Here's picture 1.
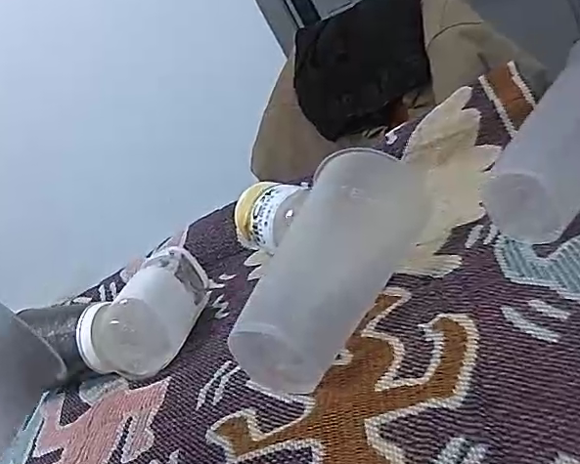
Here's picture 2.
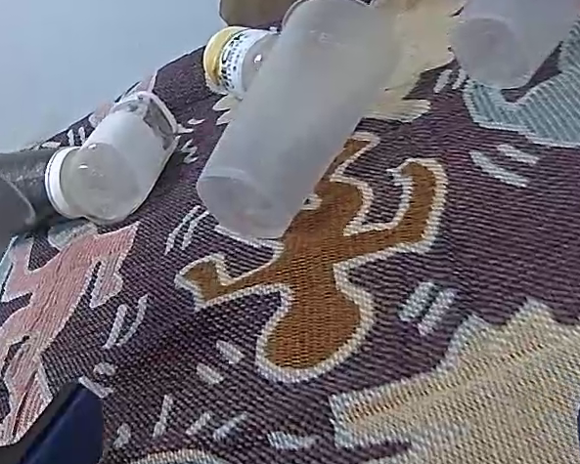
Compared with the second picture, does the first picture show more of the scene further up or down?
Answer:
Up.
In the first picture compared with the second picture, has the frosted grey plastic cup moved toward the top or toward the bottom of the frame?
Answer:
Toward the bottom.
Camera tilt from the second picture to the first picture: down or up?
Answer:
Up.
